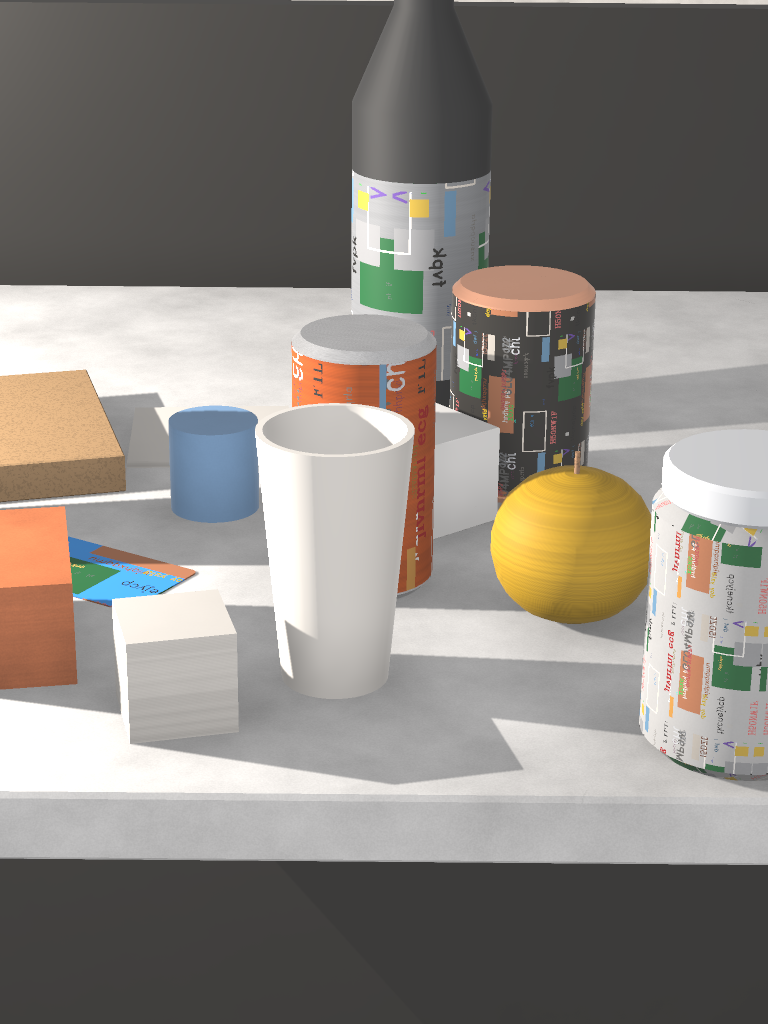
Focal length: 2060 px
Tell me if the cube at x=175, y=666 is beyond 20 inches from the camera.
Yes
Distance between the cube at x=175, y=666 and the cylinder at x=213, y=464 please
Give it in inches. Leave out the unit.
9.0
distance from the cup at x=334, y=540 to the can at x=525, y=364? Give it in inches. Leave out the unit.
9.6
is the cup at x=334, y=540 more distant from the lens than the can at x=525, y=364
No
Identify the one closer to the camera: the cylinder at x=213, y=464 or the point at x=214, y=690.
point at x=214, y=690
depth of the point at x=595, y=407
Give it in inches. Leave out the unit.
47.9
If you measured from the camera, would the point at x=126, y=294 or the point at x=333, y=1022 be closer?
point at x=126, y=294
